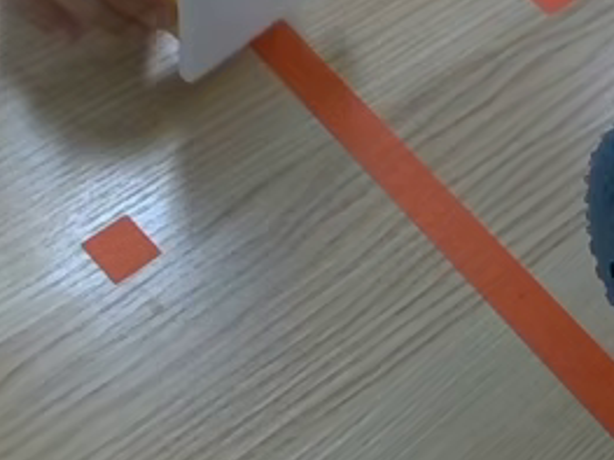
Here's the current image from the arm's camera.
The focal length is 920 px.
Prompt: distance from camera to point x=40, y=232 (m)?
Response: Roughly 0.311 m.

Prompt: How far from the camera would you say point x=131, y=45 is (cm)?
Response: That's 35.2 cm.

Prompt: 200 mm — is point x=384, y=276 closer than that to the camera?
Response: No

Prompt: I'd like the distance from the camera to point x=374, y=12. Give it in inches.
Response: It's about 14.9 in away.

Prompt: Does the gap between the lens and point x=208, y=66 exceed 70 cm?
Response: No

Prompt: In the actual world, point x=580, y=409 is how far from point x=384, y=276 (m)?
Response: The distance is about 0.073 m.

